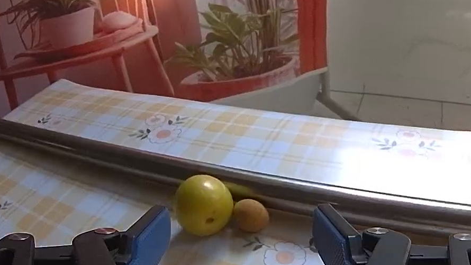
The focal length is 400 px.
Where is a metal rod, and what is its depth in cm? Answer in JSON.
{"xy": [369, 209], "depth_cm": 27.9}
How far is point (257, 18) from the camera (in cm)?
106.8
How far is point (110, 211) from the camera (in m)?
0.349
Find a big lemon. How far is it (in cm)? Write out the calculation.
Position in the image: (204, 199)
Edge pixels: (173, 205), (233, 205)
Span in the image = 233 - 173 = 60 px
Actual span ≈ 4.6 cm
Depth = focal length · actual span / span in the image = 400 · 4.6 / 60 = 30.7 cm
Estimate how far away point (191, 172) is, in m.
0.346
